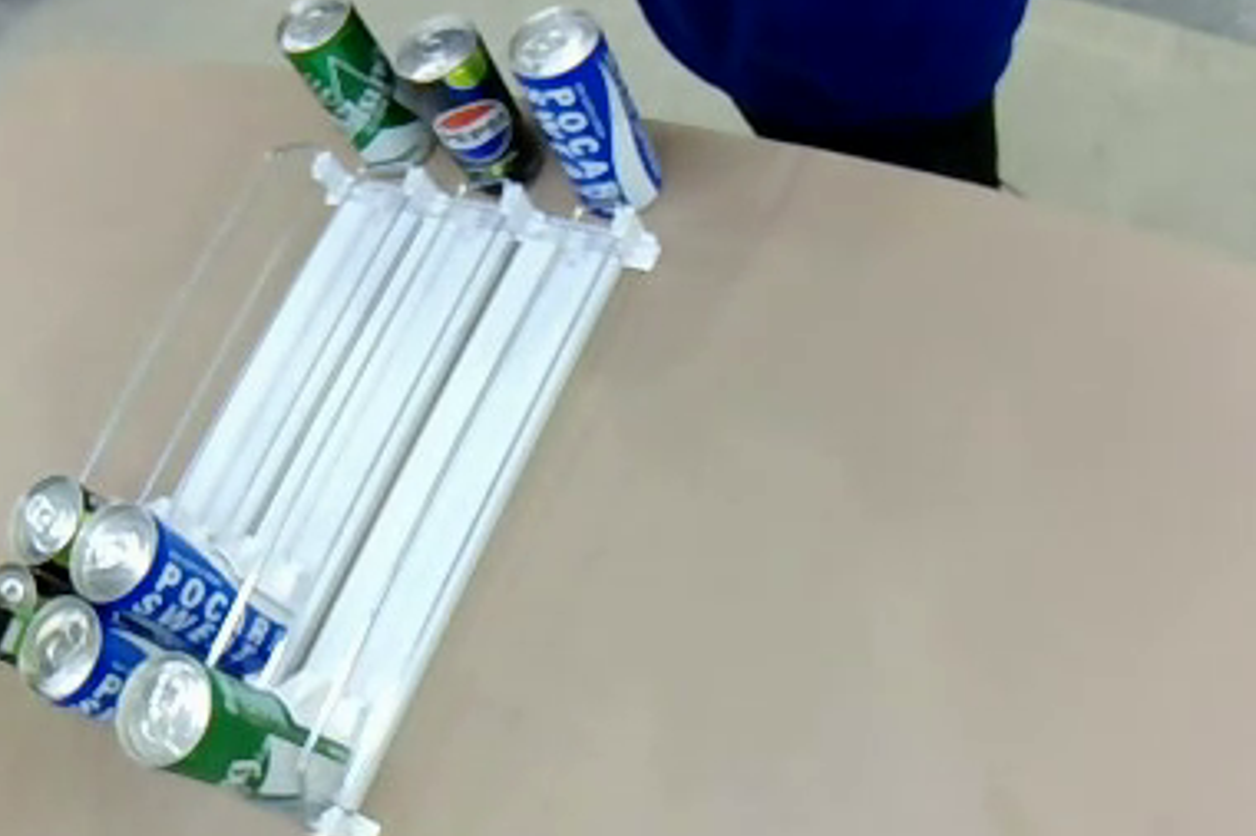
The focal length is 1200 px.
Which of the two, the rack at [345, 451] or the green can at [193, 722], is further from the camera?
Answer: The rack
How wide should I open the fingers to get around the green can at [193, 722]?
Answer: 1.8 in
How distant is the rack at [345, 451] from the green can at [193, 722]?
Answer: 9.4 in
